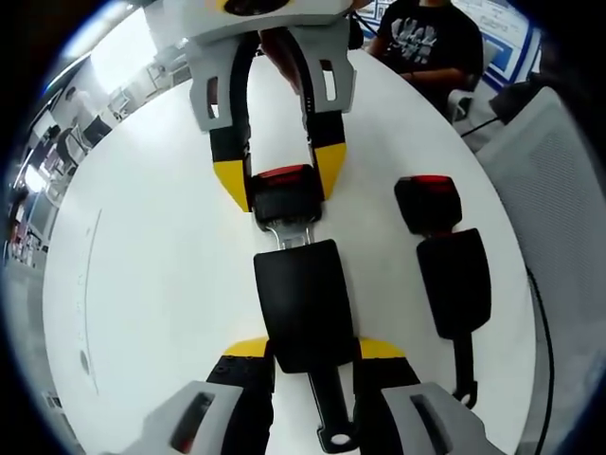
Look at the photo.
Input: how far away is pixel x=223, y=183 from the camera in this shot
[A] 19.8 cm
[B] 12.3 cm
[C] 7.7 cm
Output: B
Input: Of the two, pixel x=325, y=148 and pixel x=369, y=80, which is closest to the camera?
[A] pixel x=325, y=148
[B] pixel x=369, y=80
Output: A
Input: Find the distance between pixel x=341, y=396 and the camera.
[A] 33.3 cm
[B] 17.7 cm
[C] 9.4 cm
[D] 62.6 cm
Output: C
